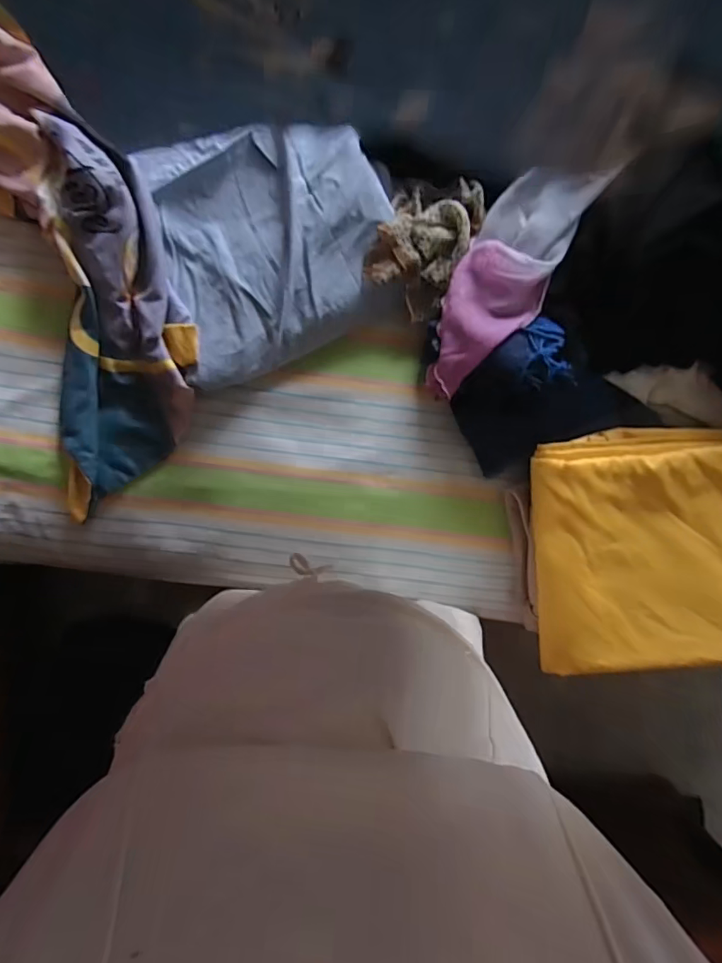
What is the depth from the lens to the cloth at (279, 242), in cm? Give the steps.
Edges: (240, 127), (302, 358)
Real size across the view: about 31.0 cm
Apparent size = sqrt((302 - 240)^2 + (358 - 127)^2) = 239 px
Focal length: about 500 px
Depth = focal length * real size / apparent size = 500 * 31.0 / 239 = 64.9 cm
